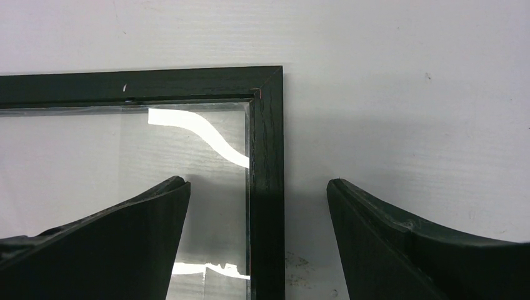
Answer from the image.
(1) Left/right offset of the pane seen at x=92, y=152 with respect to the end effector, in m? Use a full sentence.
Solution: I need to move sideways to line up with the pane seen at x=92, y=152, and the move is 0.097 meters left.
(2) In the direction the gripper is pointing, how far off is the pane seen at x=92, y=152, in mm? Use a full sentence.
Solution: The forward offset of the pane seen at x=92, y=152 from the gripper's fingertips along the approach axis is 19 millimeters.
